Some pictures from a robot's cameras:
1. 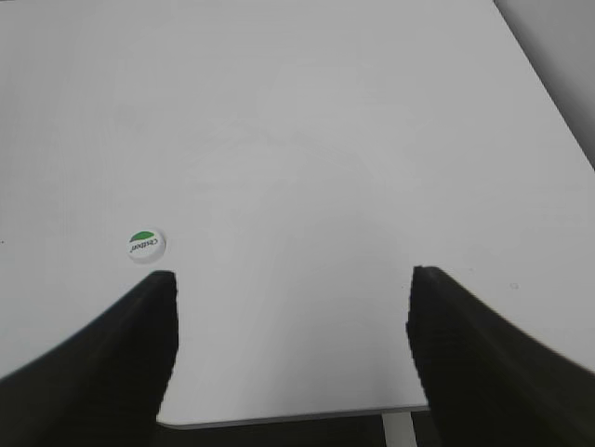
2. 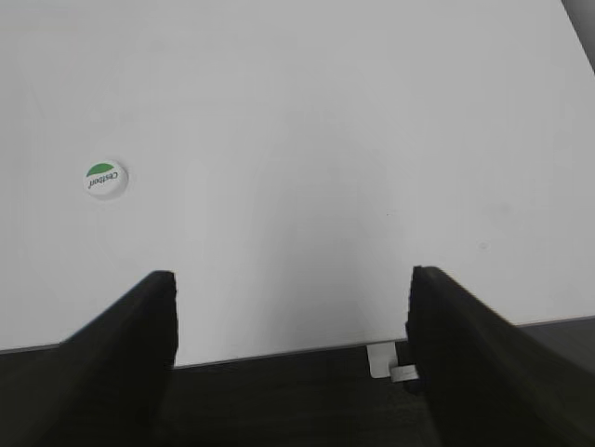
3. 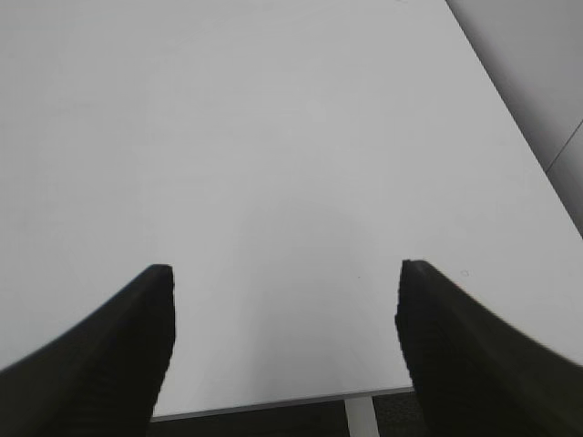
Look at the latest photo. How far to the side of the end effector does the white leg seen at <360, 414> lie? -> I'd say 5.6 cm to the right.
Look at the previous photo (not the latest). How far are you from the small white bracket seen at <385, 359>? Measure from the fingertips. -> roughly 26.0 cm
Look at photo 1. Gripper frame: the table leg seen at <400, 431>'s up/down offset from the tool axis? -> About 21.5 cm down.
